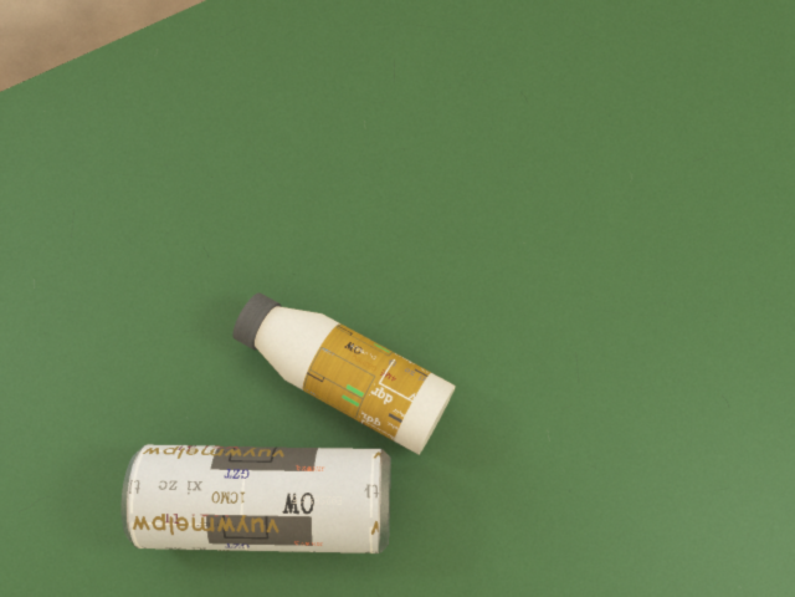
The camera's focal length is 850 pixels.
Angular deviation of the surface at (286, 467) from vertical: 58 deg
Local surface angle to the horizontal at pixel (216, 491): 1 deg
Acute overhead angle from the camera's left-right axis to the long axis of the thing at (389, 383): 29 deg
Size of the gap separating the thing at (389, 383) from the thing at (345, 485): 0.3 in
